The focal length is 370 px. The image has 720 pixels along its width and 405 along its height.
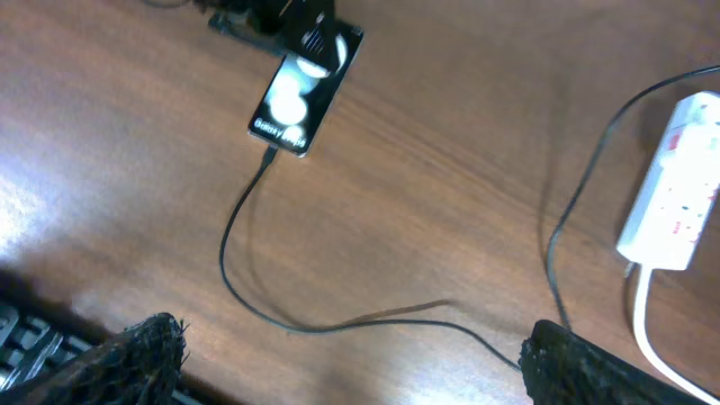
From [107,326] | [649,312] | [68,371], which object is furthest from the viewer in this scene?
[649,312]

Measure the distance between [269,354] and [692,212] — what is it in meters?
0.477

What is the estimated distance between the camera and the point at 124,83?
0.402 meters

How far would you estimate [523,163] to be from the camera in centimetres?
41.6

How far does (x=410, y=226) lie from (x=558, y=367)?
0.318 meters

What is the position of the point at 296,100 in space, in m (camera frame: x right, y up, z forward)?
(-0.067, 0.112, 0.405)

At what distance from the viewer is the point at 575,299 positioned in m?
0.399

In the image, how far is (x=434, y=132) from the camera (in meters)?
0.414

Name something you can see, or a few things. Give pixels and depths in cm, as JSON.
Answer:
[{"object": "charger", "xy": [324, 330], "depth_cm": 38.1}, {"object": "socket", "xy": [674, 203], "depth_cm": 39.1}]

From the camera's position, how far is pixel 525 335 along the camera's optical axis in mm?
392

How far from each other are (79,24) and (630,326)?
0.702 meters

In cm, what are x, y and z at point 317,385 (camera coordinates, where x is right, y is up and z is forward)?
(-4.0, -18.9, 37.4)

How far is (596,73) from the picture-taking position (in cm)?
43.6

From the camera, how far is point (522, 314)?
394mm

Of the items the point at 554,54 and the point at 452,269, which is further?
the point at 554,54

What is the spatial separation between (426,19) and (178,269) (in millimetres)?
398

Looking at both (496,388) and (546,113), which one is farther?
(546,113)

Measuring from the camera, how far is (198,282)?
380mm
